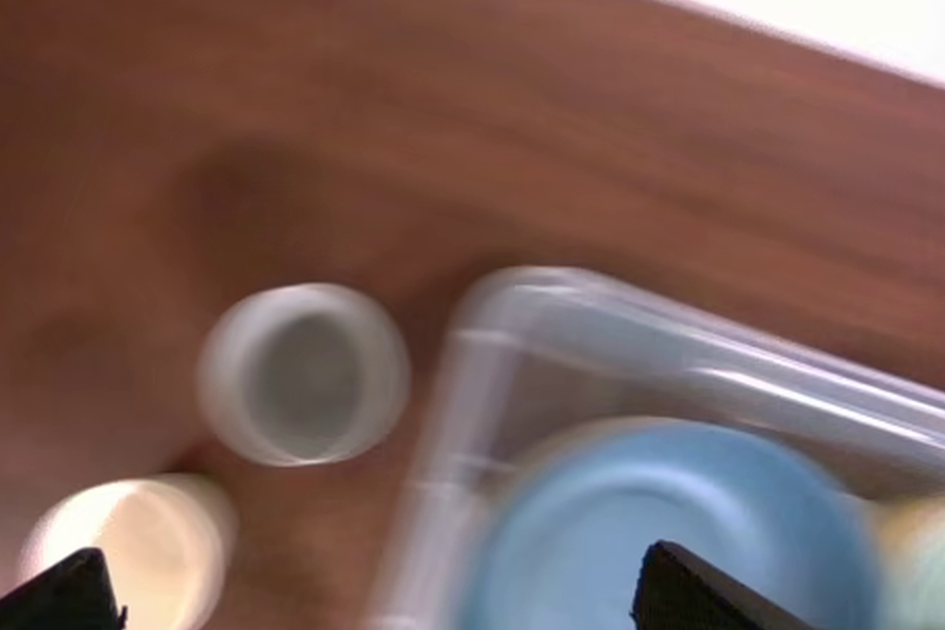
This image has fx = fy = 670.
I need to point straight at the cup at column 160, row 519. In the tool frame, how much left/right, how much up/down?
114 mm left, then 157 mm down
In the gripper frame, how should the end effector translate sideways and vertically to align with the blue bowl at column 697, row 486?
155 mm right, then 137 mm down
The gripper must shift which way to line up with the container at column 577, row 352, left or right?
right
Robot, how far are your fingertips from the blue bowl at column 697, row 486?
285 mm
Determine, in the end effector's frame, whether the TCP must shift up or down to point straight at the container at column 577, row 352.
down
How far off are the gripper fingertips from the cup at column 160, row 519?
275 mm
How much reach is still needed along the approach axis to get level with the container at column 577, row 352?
267 mm
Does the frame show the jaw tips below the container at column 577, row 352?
yes
